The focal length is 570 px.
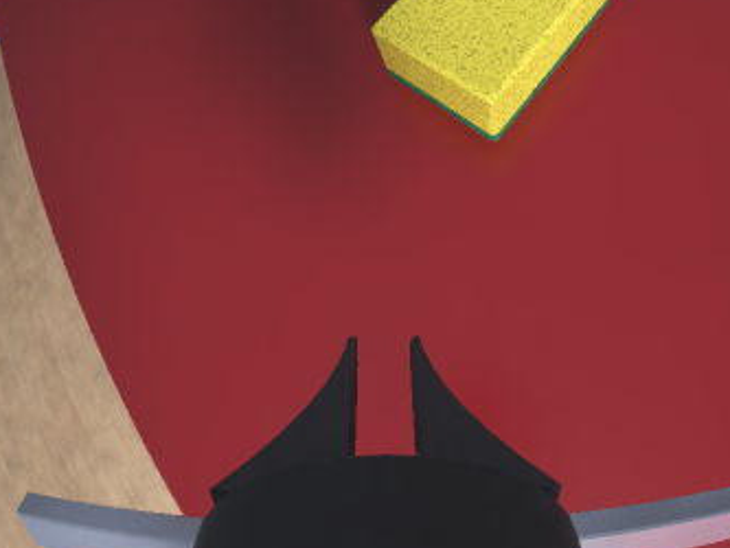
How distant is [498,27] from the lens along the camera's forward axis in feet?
0.668

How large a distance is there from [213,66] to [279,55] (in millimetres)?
38

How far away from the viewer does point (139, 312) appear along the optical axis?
26.2 centimetres

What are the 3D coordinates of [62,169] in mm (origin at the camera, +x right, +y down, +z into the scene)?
(-174, -57, 294)

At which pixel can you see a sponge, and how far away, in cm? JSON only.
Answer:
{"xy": [496, 16], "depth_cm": 20.5}

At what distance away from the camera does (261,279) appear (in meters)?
0.249

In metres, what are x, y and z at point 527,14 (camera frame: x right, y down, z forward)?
(0.063, -0.101, 0.202)

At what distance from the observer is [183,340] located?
253mm

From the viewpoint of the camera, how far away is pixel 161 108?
28.4cm

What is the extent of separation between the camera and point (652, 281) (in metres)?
0.208

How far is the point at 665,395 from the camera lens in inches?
7.80

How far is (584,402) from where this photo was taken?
0.206 metres
